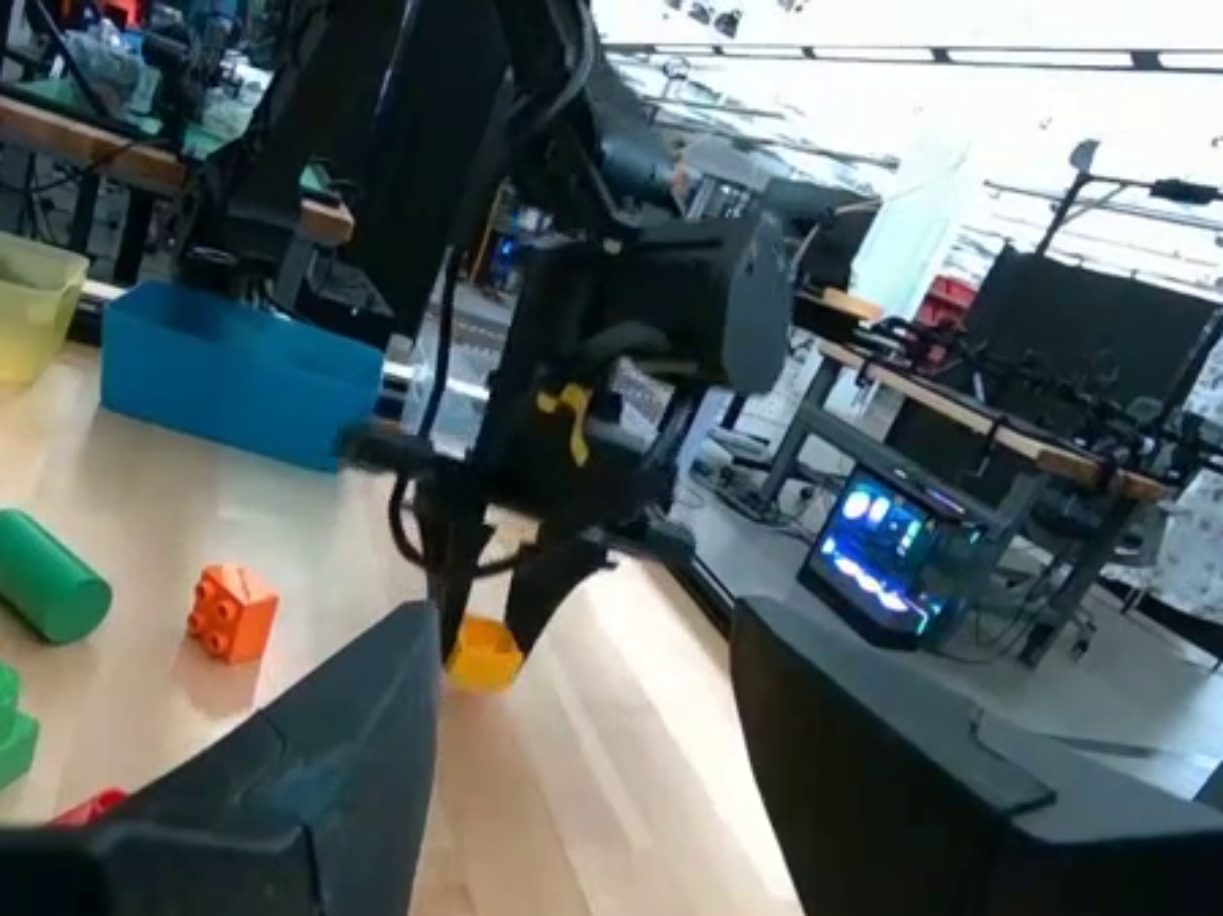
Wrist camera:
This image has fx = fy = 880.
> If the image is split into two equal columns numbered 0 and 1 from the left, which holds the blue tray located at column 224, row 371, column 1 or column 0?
column 0
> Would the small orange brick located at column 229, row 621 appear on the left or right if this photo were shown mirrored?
right
